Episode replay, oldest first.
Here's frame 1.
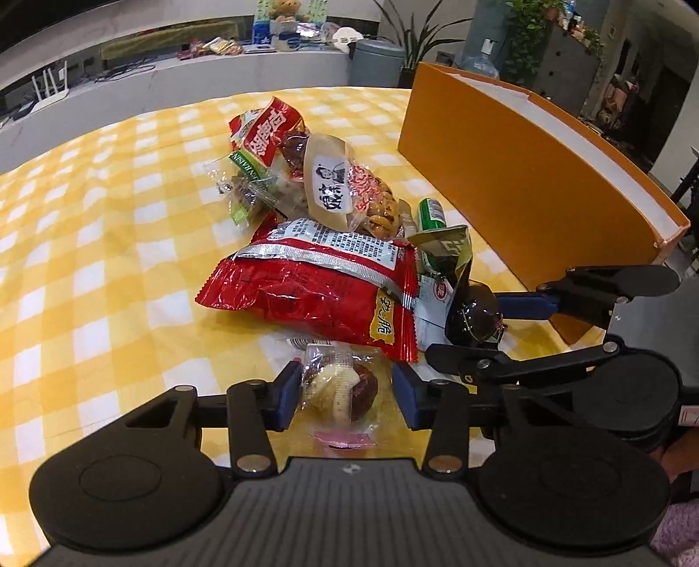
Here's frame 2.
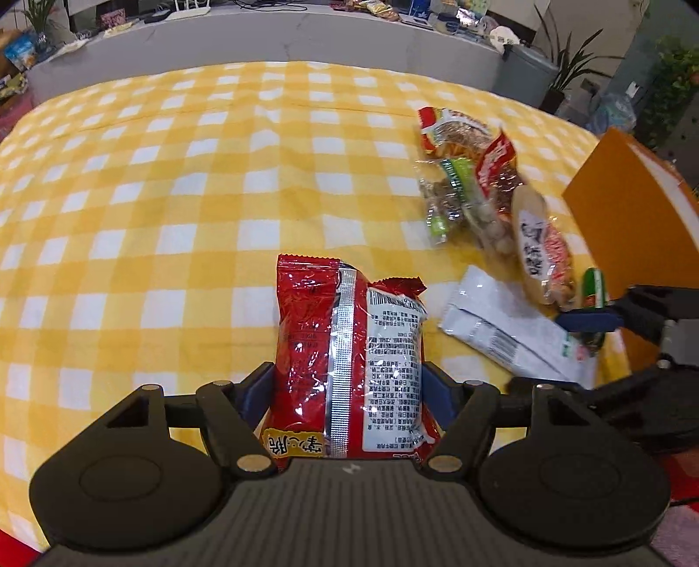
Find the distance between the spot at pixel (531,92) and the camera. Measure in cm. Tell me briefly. About 110.6 cm.
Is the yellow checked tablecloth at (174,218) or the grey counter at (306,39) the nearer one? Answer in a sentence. It's the yellow checked tablecloth.
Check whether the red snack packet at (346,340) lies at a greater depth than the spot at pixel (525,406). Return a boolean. true
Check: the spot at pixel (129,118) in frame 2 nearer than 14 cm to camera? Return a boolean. false
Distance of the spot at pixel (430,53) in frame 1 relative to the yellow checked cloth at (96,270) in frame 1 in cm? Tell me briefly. Roughly 235.2 cm.
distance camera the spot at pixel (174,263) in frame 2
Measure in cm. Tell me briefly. Depth: 19.9 cm.
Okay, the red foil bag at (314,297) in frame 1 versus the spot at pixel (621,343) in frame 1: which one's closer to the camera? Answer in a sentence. The spot at pixel (621,343) in frame 1 is nearer the lens.
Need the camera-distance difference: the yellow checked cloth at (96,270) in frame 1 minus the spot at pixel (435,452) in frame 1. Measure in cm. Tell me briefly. Roughly 12.5 cm farther from the camera.
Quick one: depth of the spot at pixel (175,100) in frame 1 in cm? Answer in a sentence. The camera is 109.1 cm from the spot at pixel (175,100) in frame 1.
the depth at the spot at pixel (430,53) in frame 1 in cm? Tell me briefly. Roughly 172.7 cm from the viewpoint.
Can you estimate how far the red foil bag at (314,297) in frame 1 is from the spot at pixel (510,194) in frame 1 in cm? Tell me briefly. About 18.4 cm apart.
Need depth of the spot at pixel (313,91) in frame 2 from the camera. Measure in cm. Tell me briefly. Estimated at 34.2 cm.
